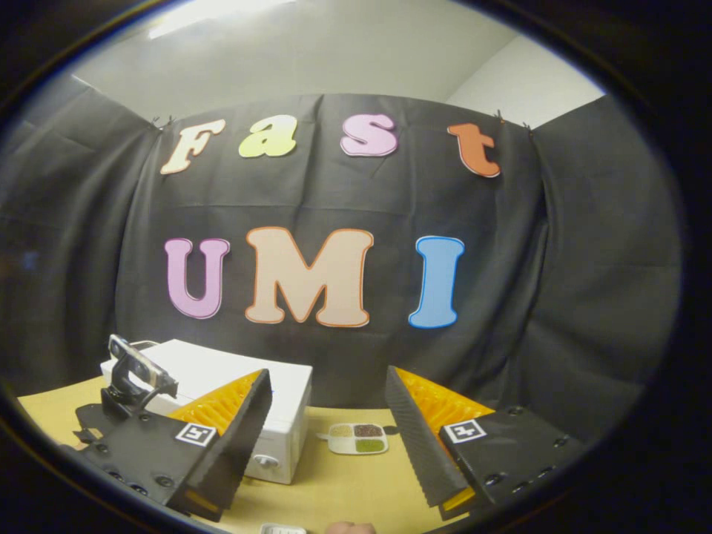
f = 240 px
the spot at (489,200) depth from viewpoint ... 708 mm
nearer of the spot at (290,190) and the spot at (310,368) ... The spot at (310,368)
depth reading for the spot at (211,333) ... 645 mm
the spot at (398,147) camera depth ... 716 mm
distance the spot at (501,214) to the spot at (310,368) ... 805 mm
